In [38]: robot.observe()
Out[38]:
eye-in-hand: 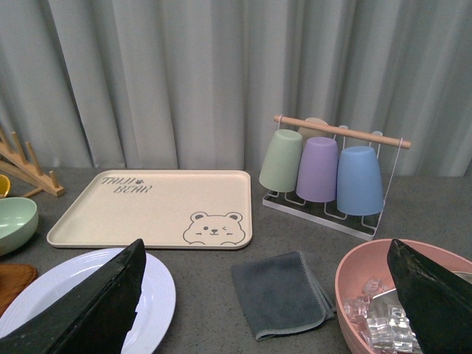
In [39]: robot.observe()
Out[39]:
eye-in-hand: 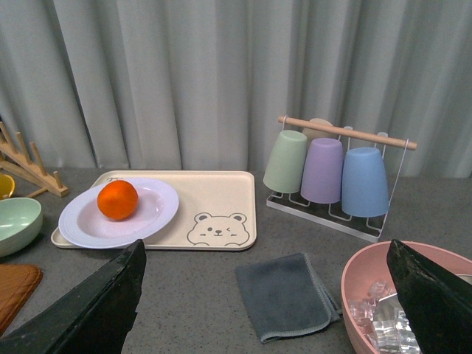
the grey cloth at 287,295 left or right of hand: right
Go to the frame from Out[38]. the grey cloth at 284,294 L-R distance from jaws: right 6.1 centimeters
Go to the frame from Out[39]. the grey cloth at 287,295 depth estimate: 42.8 centimeters
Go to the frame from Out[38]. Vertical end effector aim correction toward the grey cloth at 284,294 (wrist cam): down
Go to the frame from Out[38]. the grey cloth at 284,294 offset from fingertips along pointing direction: 21.1 centimeters
